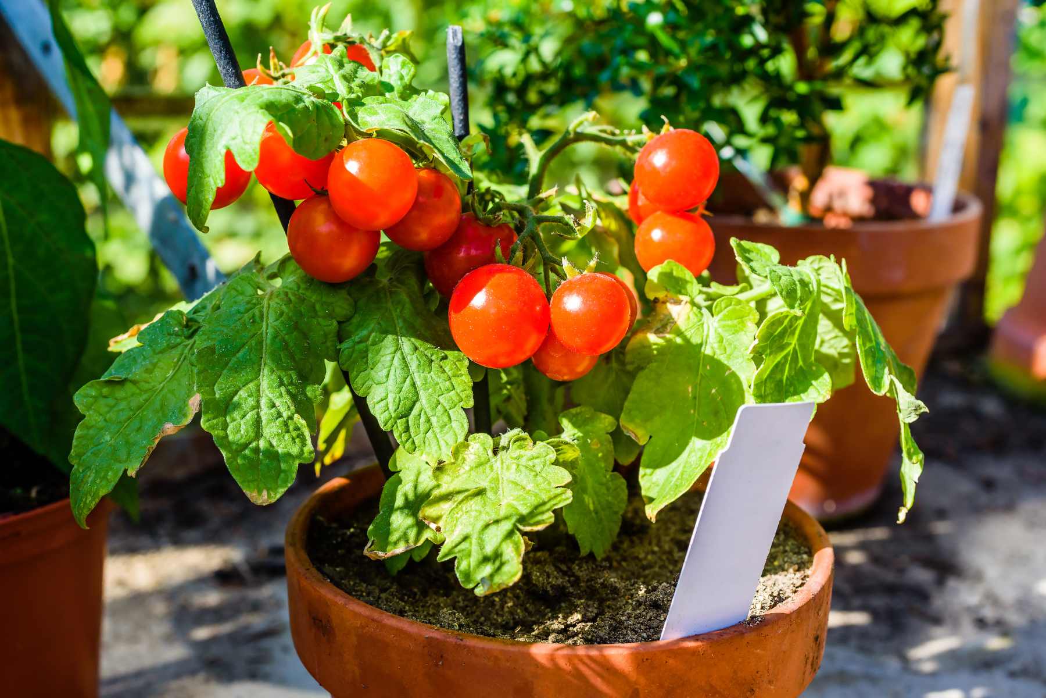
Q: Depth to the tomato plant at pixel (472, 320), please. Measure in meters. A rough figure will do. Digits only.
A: 0.46
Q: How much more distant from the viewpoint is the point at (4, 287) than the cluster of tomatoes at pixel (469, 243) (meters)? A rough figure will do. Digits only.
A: 0.11
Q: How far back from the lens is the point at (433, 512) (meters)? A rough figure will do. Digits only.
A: 0.48
